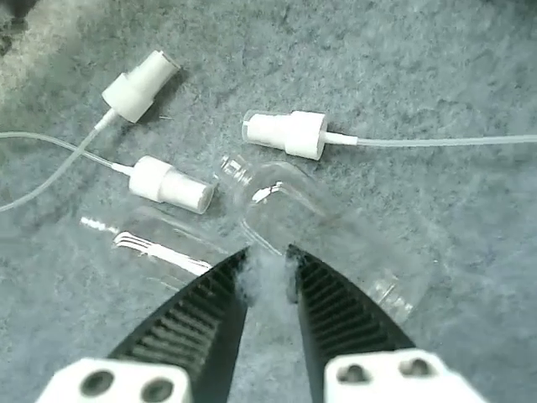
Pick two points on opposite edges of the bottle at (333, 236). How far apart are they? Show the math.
Actual size ≈ 12.9 cm
Opposite edges: (217, 171), (426, 289)
Apparent size = √((426 - 217)² + (289 - 171)²) = 240 px
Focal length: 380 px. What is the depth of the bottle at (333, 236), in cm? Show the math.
Distance = focal length × actual size / apparent size = 380 × 12.9 / 240 = 20.4 cm
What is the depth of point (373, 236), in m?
0.20
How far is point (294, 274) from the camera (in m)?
0.12
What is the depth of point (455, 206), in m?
0.19
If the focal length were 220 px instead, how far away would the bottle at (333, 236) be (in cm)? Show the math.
Distance = focal length × actual size / apparent size = 220 × 12.9 / 240 = 11.8 cm
